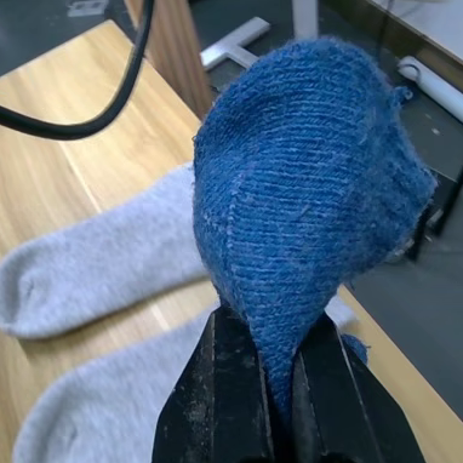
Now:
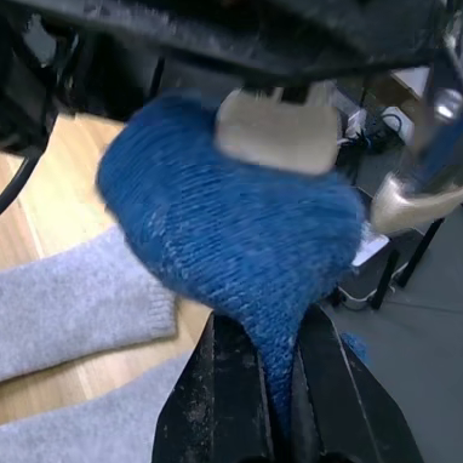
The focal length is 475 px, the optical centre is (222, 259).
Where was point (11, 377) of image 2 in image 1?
[91, 320]
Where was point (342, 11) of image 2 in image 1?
moved
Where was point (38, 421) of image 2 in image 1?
[123, 354]
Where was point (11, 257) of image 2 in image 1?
[71, 216]
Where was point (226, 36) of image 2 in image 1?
moved
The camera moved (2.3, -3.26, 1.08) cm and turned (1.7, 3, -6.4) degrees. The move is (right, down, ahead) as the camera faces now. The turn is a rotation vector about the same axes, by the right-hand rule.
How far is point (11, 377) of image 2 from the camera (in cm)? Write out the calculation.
Match in image 1: (91, 320)
Lens distortion: small
With the camera's turn undone = (91, 320) rotated by (-1.7, -3, 6.4) degrees = (56, 319)
Parallax in y = 319 - 377 = -58 px
Pixels from centre = 319 - 259 = 60 px
Depth = (focal length * move down - pixels from centre * move ahead) / parallax = (475 * (-3.26) - 60 * 1.08) / (-58) = (-1548.5 - 64.8) / (-58) = -1613.3 / (-58) = 27.8 cm
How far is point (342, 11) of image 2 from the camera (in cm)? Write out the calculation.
Match in image 1: it moved, so can't triangulate
Depth: about 6.9 cm
